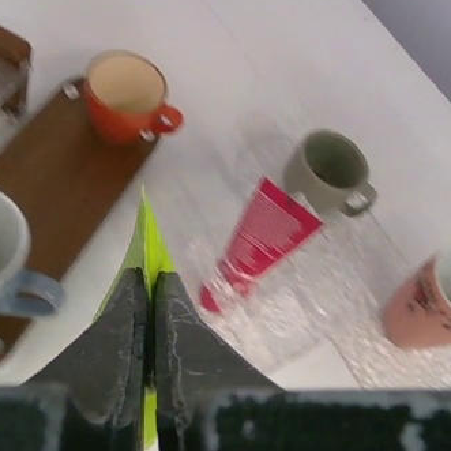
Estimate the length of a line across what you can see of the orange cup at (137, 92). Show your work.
Physical size ≈ 6.8 cm
Edge pixels: (90, 116), (163, 79)
Size in pixels = √((163 - 90)² + (116 - 79)²) = 82 px
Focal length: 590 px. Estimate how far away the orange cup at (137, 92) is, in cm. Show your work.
Distance = focal length · physical size / size in pixels = 590 · 6.8 / 82 = 48.9 cm
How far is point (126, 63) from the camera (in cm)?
47.3
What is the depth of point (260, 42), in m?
0.656
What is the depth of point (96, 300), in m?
0.445
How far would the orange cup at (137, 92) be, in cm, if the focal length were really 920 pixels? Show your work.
Distance = focal length · physical size / size in pixels = 920 · 6.8 / 82 = 76.3 cm
